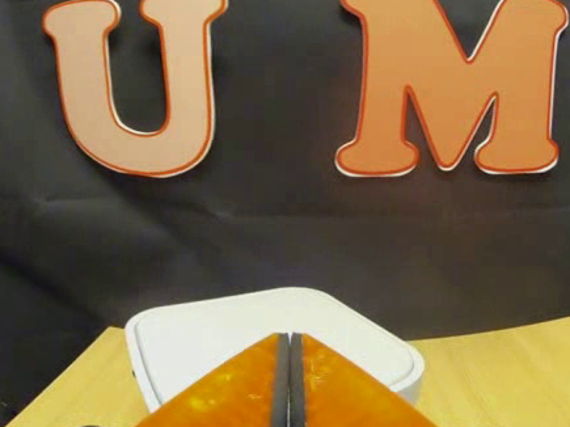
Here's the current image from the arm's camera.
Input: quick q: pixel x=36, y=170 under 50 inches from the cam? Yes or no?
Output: Yes.
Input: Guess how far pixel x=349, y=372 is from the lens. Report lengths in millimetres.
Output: Depth: 124 millimetres.
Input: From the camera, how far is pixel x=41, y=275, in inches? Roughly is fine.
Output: 28 inches.
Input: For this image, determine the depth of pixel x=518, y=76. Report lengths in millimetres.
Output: About 526 millimetres from the camera.
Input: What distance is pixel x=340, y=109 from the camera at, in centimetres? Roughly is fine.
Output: Looks like 56 centimetres.
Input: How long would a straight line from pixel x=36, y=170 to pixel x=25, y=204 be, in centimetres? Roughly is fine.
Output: Roughly 8 centimetres.
